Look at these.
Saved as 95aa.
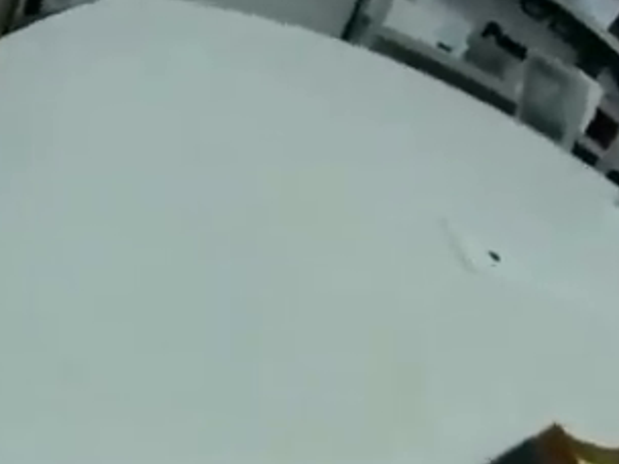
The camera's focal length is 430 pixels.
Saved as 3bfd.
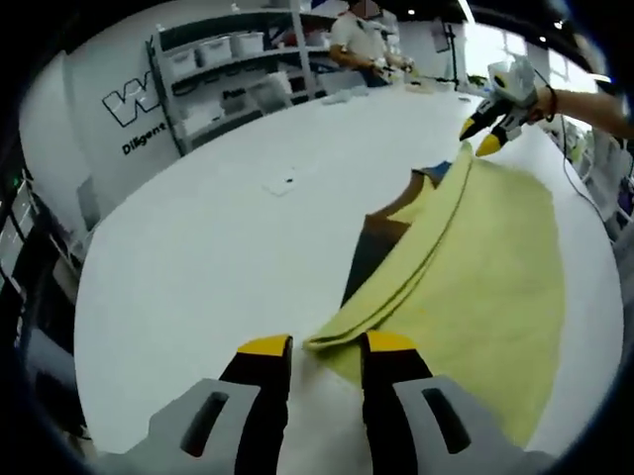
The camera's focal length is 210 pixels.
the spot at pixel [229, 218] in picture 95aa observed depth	0.22 m
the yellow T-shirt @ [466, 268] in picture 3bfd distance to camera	0.14 m
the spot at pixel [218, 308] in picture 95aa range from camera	0.17 m
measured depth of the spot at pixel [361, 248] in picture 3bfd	0.18 m
